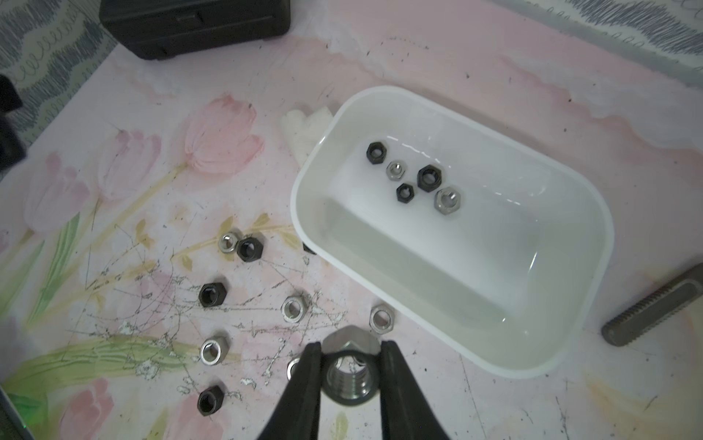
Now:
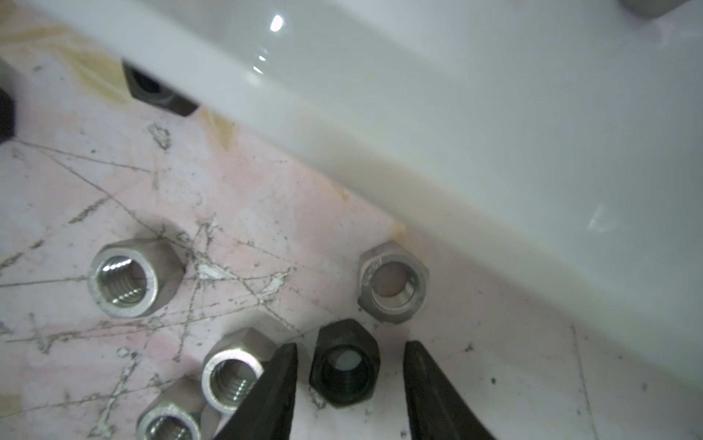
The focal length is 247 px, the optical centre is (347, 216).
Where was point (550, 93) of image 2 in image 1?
[440, 253]
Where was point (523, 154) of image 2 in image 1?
[432, 274]
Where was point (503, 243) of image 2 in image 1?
[426, 308]
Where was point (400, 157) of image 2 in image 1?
[386, 273]
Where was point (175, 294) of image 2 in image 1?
[303, 317]
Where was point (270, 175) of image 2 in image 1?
[341, 276]
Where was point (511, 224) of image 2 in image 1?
[429, 301]
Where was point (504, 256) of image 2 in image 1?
[427, 314]
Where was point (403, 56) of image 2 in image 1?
[388, 239]
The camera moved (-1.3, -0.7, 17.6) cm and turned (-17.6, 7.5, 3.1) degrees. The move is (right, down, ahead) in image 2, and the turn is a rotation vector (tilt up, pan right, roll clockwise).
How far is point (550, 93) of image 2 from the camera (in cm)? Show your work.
Match in image 1: (440, 253)
Lens distortion: small, but non-square pixels can throw off triangulation
Estimated depth ≈ 9.1 cm
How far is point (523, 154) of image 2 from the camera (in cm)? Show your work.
Match in image 1: (432, 274)
Lens distortion: small
Without the rotation = (432, 274) rotated by (17.6, -7.5, -3.1) degrees = (396, 193)
Shift in x = 396 - 523 = -127 px
Pixels from centre = 396 - 347 = 49 px
Depth = (focal length * move right - pixels from centre * move ahead) / shift = (247 * (-1.3) - 49 * 17.6) / (-127) = (-321.1 - 862.4) / (-127) = -1183.5 / (-127) = 9.3 cm
